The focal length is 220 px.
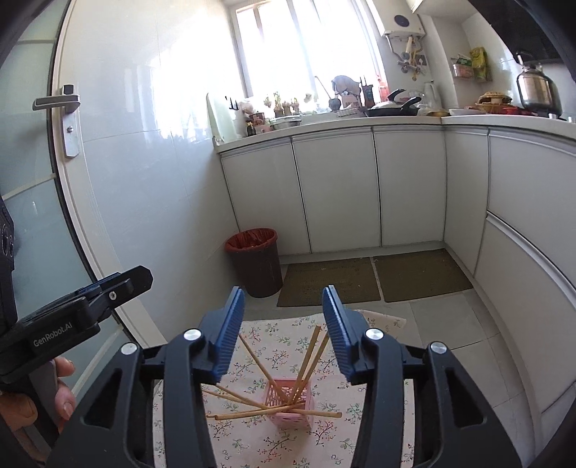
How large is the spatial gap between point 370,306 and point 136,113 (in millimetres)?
1203

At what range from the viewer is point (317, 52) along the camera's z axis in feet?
4.118

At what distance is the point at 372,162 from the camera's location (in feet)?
3.211

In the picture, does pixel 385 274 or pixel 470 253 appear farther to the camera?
pixel 385 274

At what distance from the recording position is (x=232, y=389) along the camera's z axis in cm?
40.6

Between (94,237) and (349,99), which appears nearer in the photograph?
(94,237)

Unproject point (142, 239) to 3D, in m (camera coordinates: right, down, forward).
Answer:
(-0.449, 0.004, 0.602)

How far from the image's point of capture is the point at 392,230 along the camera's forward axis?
3.648 ft

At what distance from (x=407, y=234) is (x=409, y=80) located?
1143 mm

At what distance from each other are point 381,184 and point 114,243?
1133 millimetres

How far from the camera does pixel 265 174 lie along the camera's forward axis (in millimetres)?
1116

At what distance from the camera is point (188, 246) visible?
0.840 metres

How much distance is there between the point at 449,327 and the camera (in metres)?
0.648

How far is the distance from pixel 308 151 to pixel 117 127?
2.746 feet

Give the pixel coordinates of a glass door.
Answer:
[32, 202]

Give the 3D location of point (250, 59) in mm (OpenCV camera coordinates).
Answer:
(-278, -1460, 1368)

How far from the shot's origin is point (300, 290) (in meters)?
1.116

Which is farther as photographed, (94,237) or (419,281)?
(419,281)
